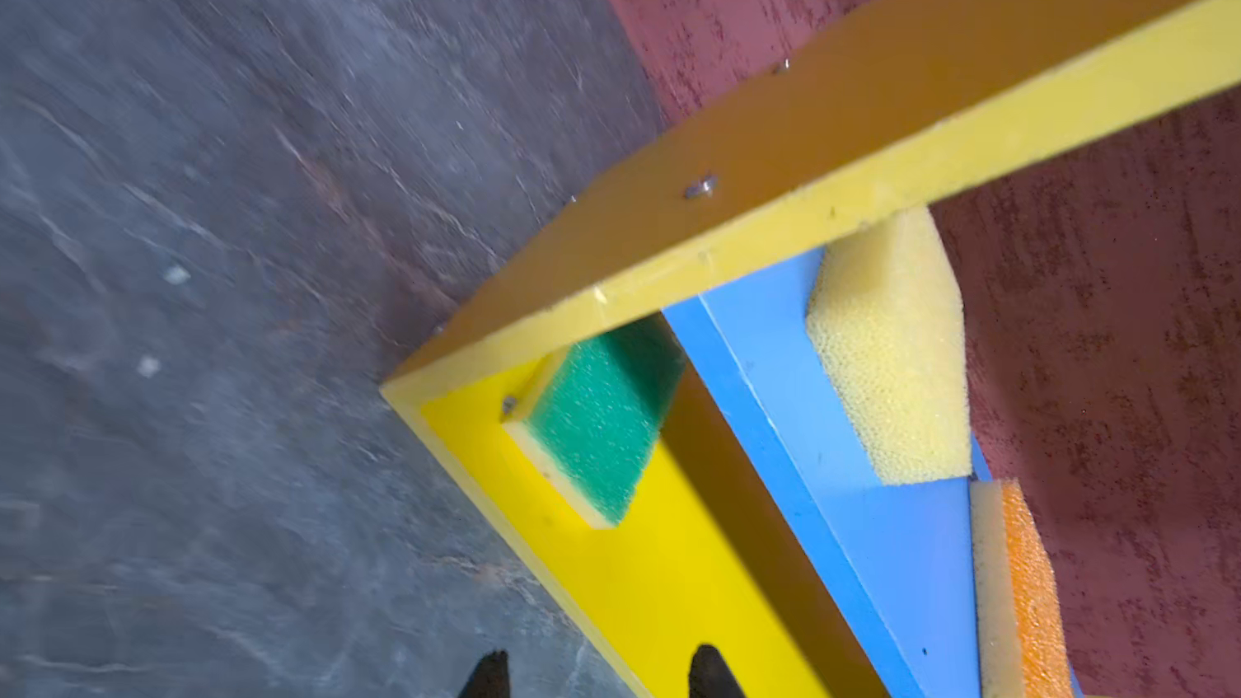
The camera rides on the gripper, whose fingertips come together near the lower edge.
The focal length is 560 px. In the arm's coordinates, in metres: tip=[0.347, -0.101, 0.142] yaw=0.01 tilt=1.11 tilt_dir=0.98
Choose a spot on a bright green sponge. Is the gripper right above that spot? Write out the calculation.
Bright green sponge: at (598, 419)
Where the gripper would land: (289, 636)
Offset right in the image ≈ 0.109 m
Offset up in the image ≈ 0.082 m
Image right, in the arm's axes = (cos(yaw), sin(yaw)) = (cos(0.01), sin(0.01)) = (1.000, 0.010)
Image up, in the arm's axes = (-sin(yaw), cos(yaw)) = (-0.010, 1.000)
Move = offset right × image right + offset up × image up = 0.109 × (1.000, 0.010) + 0.082 × (-0.010, 1.000) = (0.108, 0.083) m
Target = tip + move = (0.347, -0.101) + (0.108, 0.083) = (0.455, -0.018) m
Length of the move = √(0.108² + 0.083²) = 0.136 m
Lined up (within 0.02 m)? 0.136 ≥ 0.02, so no
